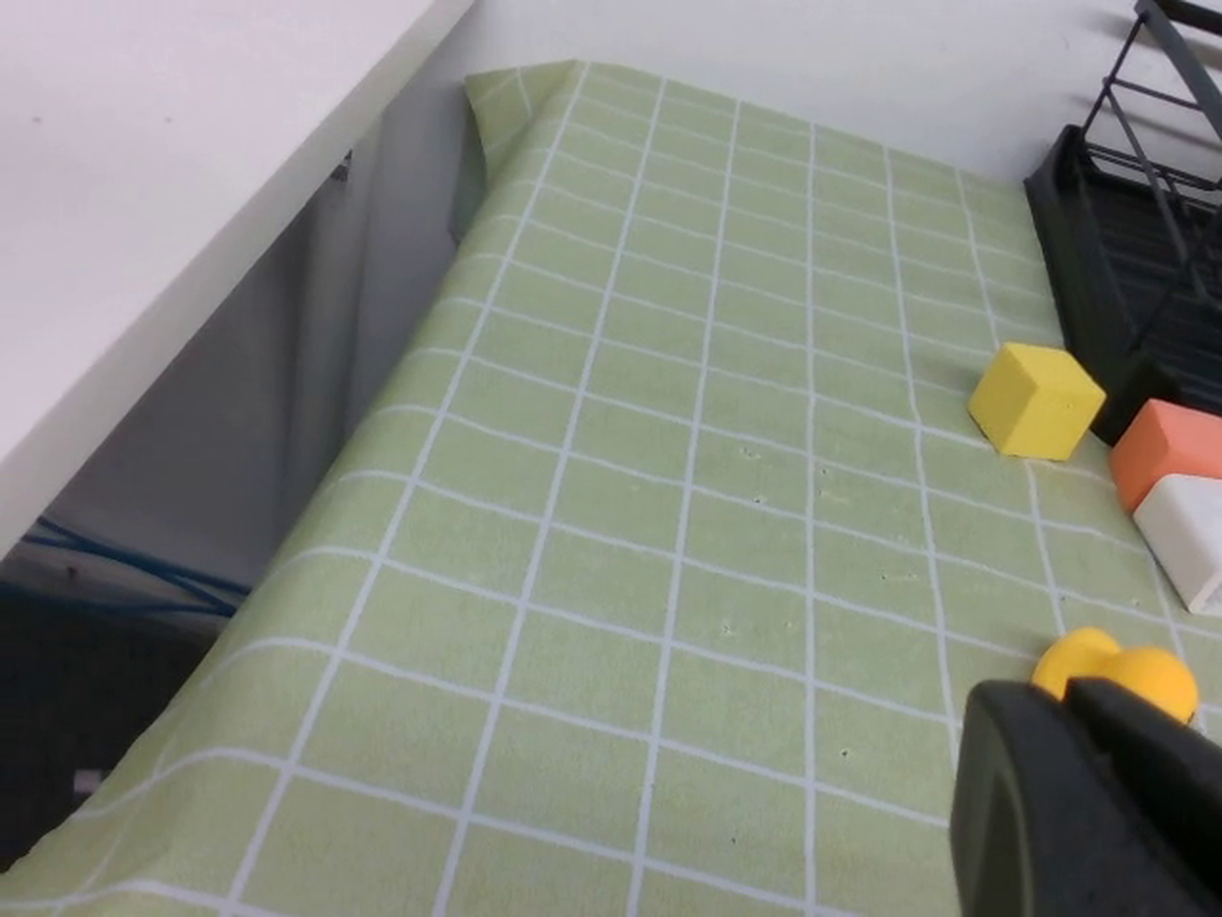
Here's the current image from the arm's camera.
If the hand sits mid-frame, which side of it, left or right, has more room to spare because of the orange block at (1169,447)? Answer in JSON. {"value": "left"}
Which side of the green checked worktop at (707,514) is the white block at (1192,533) not on, right or left? Answer in JSON. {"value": "left"}
Which edge of the photo, right or left, is the orange block at (1169,447) nearer to? Answer in JSON. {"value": "right"}
To reach the white block at (1192,533) from the image centre, should the gripper move away from or towards the image's right edge? Answer in JSON. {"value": "towards"}
